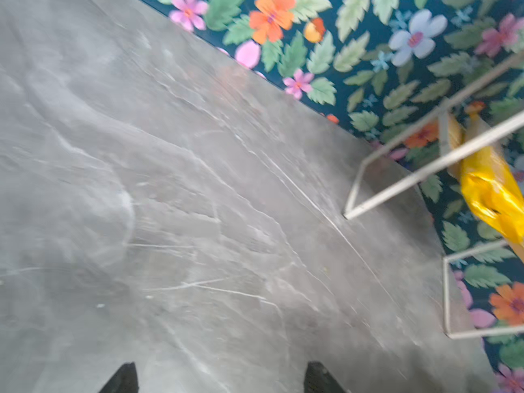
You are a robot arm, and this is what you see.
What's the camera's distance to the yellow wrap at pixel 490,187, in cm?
29.8 cm

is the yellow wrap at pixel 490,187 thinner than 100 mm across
yes

